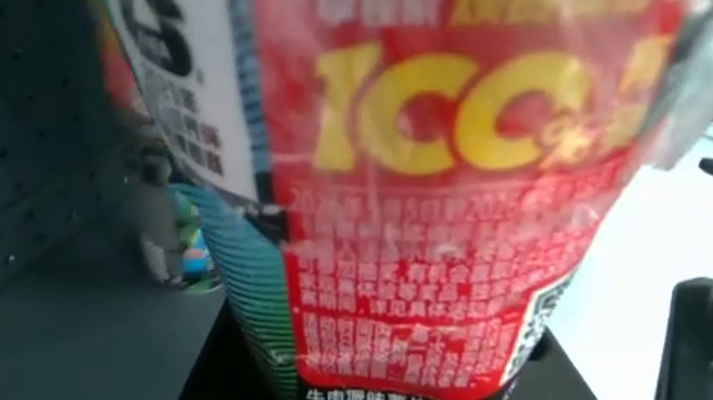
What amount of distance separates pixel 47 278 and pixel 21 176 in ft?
0.251

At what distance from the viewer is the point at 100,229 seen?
14.36 inches

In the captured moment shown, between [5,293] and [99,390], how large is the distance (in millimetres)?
98

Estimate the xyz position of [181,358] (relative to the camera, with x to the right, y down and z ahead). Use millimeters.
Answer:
(-113, 103, 309)

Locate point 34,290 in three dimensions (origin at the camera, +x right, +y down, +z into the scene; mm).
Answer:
(-218, 61, 318)

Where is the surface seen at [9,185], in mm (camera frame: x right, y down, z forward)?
(-210, -9, 287)

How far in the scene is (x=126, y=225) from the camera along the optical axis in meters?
0.373

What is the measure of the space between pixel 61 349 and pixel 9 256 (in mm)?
71

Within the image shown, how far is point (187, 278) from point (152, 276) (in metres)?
0.030

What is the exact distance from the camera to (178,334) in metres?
0.320

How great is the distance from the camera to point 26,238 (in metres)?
0.314

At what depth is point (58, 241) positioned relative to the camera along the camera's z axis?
0.341 m

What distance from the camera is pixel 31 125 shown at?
285mm

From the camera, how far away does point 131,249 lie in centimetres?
35.9

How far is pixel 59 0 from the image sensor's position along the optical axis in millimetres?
270

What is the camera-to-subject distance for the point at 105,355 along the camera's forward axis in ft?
0.984
